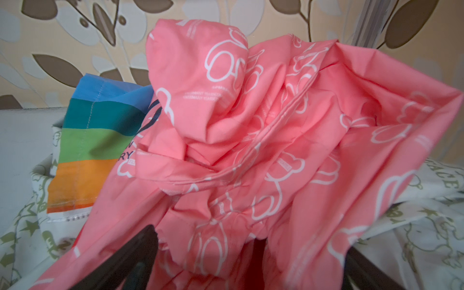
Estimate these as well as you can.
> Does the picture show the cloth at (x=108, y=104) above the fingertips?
yes
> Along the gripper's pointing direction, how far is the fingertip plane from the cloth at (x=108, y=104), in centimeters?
12.3 centimeters
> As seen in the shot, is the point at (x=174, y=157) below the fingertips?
no
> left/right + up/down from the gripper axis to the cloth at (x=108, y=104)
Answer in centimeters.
14.3 centimeters to the left, 3.9 centimeters up
